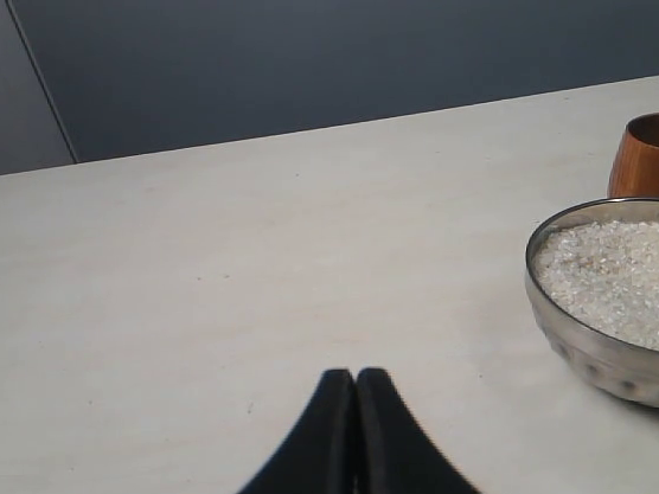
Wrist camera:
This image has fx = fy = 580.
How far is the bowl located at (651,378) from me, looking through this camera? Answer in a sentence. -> Judging by eye, the bowl is 26.7 cm from the camera.
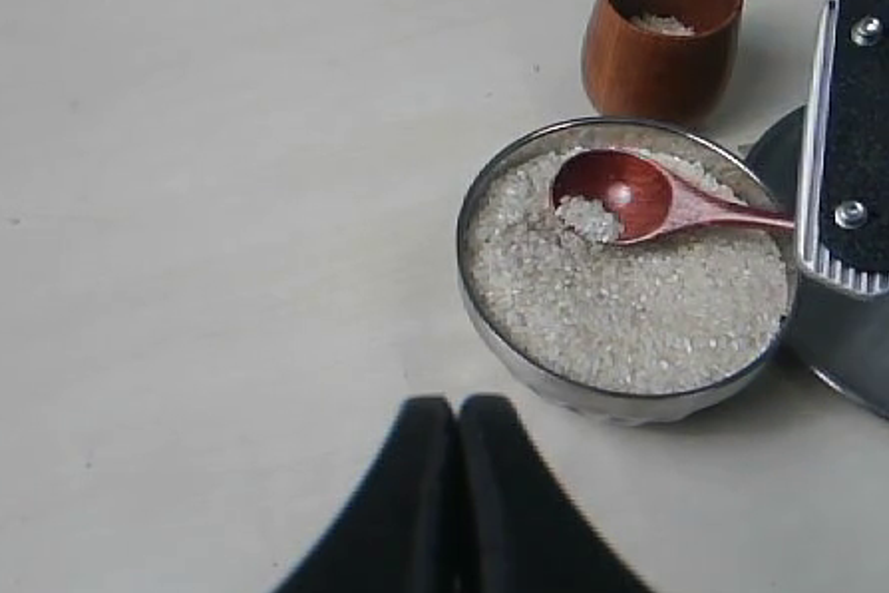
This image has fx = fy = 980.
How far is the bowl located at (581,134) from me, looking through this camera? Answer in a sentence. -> Judging by eye, the bowl located at (581,134) is 44.1 cm from the camera.
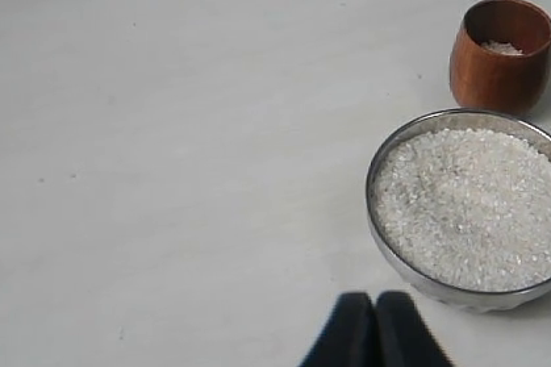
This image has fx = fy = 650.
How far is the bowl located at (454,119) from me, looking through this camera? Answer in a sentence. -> Judging by eye, the bowl located at (454,119) is 44.2 cm from the camera.
